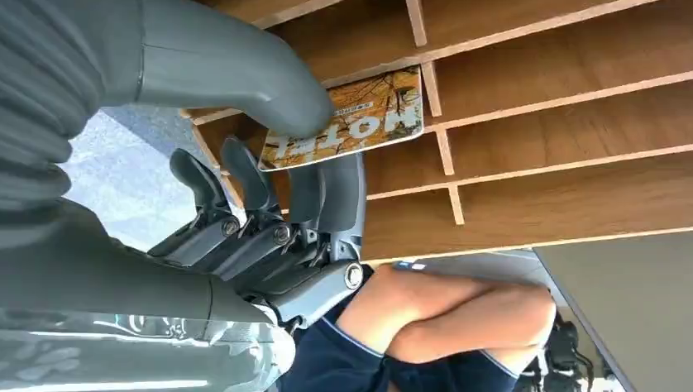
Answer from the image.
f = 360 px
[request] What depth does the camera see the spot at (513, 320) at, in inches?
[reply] 18.2in
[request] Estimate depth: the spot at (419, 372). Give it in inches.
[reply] 19.6in
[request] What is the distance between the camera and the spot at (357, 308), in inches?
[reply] 18.0in
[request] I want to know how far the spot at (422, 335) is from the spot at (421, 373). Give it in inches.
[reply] 3.1in
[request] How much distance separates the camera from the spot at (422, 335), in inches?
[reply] 18.1in
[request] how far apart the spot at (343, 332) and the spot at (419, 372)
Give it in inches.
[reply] 5.4in
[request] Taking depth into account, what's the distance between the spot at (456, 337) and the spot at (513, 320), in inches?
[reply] 3.1in
